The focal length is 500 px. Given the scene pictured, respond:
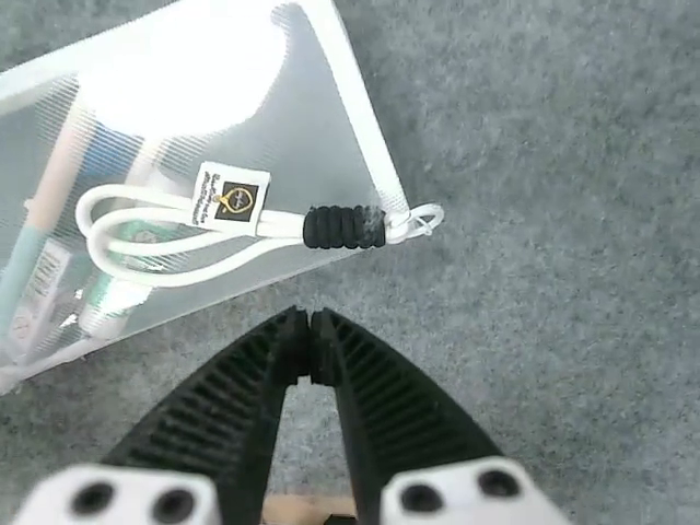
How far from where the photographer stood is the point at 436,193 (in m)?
0.226

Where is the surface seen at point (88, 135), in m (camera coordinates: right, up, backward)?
(-0.107, 0.052, -0.210)

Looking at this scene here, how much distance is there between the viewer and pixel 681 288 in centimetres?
22.9

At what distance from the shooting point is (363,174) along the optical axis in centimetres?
22.3

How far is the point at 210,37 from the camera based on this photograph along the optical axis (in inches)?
7.91

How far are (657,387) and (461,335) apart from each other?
9.7cm

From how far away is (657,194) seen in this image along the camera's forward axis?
0.730ft

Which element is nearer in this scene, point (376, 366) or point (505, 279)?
point (376, 366)

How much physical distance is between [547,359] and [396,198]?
110mm

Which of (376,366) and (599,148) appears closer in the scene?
(376,366)

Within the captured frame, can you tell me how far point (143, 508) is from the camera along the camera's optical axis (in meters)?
0.071

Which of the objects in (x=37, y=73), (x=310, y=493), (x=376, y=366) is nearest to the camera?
(x=376, y=366)

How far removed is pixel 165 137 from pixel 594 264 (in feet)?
0.652

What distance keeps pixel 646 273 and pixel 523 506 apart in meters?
0.196

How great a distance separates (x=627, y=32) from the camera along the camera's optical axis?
0.212 meters

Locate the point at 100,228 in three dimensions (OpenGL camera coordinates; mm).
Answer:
(-98, 12, -201)

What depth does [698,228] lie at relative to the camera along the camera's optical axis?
22.4 centimetres
